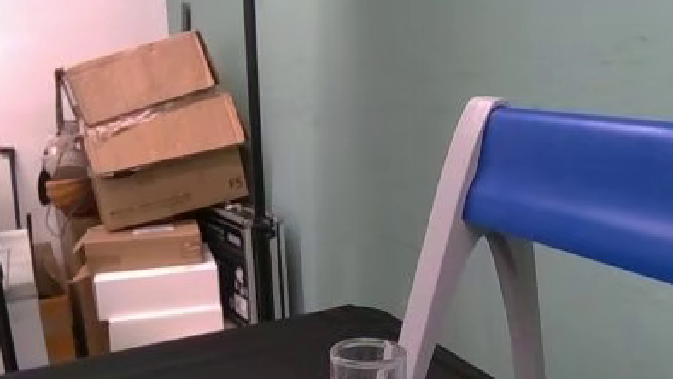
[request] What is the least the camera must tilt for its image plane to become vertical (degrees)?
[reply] 12°
